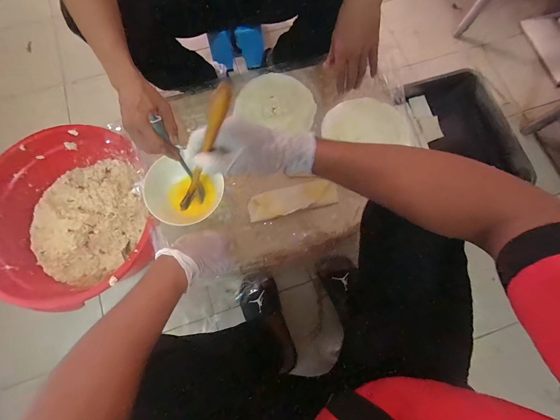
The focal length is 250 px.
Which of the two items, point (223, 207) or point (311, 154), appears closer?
point (311, 154)

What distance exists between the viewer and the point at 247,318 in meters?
0.693

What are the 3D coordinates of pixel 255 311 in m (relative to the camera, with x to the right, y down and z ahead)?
(-0.065, 0.273, 0.682)

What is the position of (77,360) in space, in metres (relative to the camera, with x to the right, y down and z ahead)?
(-0.197, 0.146, 0.246)

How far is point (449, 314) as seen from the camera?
39.8 centimetres

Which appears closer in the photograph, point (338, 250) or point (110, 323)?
point (110, 323)

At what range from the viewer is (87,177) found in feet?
2.468

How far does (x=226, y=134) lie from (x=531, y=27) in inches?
51.70

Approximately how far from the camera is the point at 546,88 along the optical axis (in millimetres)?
974

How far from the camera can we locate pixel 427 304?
0.428 metres

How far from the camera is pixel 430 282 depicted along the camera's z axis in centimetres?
41.5

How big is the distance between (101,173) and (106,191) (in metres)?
0.068

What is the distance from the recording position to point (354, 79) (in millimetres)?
492

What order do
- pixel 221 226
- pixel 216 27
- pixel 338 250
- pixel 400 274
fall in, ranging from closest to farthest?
1. pixel 400 274
2. pixel 221 226
3. pixel 338 250
4. pixel 216 27

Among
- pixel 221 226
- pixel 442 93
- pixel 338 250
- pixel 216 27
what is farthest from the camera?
pixel 442 93

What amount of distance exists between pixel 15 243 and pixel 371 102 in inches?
37.34

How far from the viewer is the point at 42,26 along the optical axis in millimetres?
936

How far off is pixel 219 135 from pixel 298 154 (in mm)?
96

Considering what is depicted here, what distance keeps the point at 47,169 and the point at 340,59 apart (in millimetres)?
799

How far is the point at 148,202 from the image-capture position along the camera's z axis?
0.486 metres

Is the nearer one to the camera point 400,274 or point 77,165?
point 400,274

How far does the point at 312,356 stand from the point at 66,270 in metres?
0.724

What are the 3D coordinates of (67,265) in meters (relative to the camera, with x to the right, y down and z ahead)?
(-0.569, 0.150, 0.681)
